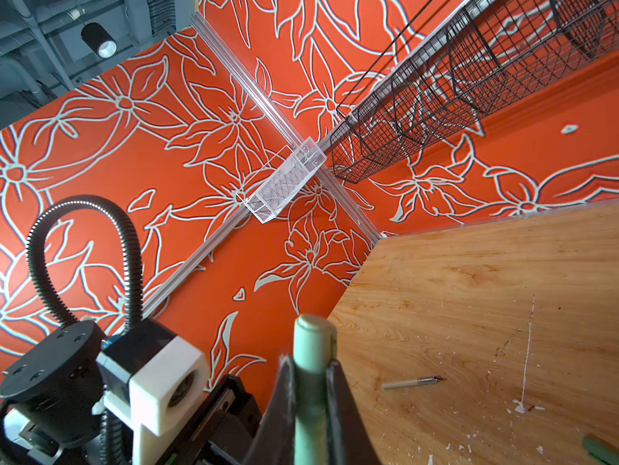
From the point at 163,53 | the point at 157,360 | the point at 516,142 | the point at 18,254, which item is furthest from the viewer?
the point at 163,53

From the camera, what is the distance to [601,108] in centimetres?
39.2

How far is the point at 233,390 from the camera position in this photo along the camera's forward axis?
207 millimetres

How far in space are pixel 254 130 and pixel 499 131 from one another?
2.237 feet

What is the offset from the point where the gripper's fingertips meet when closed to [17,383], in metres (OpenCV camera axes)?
(-0.186, 0.040, 0.072)

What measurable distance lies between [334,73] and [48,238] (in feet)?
2.544

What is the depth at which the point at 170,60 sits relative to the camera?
2.556 feet

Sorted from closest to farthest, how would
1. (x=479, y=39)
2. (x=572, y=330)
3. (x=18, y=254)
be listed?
(x=572, y=330), (x=479, y=39), (x=18, y=254)

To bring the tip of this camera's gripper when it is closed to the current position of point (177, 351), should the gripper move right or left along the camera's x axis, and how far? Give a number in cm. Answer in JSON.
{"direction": "left", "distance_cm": 7.3}

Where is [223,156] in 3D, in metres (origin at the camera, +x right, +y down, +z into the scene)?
(-0.270, -0.222, 0.817)

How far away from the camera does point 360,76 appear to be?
600 mm

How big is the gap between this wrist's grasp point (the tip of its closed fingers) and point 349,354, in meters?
0.610

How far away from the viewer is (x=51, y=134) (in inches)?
25.17

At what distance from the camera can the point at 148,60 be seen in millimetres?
752

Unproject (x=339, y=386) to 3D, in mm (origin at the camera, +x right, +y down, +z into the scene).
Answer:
(9, 43, 80)

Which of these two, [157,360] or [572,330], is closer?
[157,360]

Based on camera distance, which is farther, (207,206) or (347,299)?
(347,299)

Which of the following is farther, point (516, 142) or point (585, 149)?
point (516, 142)

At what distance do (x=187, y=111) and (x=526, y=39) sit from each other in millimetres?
808

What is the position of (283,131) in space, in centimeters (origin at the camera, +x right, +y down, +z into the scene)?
(-9.1, -32.9, 90.2)

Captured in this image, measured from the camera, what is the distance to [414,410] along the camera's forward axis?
0.437 metres

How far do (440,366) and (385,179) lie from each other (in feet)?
1.651

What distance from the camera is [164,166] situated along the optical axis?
741mm

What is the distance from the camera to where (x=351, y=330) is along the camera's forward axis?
72.1 centimetres

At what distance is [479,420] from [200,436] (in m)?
0.376

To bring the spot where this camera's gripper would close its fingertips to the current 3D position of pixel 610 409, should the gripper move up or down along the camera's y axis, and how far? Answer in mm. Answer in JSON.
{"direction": "down", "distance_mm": 130}

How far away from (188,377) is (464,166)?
2.166 feet
